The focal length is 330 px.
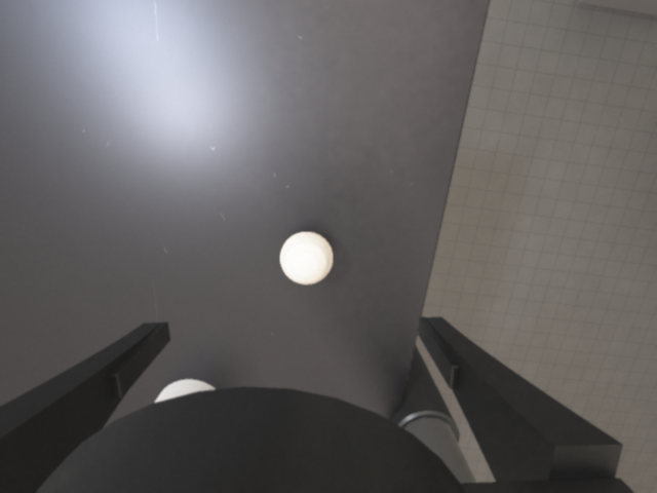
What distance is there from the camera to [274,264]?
390 mm

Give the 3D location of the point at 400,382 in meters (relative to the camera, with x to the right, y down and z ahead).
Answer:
(0.095, 0.179, 0.435)

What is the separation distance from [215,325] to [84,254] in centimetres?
16.9

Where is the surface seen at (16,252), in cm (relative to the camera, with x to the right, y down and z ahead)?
(-35.8, 0.6, 38.0)

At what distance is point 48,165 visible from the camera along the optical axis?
35.7cm

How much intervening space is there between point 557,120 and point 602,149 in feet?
0.579

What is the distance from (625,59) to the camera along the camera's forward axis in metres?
0.972

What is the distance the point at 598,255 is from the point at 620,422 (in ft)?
2.384

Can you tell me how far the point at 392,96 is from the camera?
1.135ft

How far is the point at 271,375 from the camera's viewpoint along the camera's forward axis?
0.428 meters

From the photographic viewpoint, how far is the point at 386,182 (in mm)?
368

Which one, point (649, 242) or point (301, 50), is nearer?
point (301, 50)

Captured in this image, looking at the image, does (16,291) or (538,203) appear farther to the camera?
(538,203)

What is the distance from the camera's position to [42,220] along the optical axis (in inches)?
14.63

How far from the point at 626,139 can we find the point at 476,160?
1.534 ft

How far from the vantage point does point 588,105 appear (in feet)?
3.290
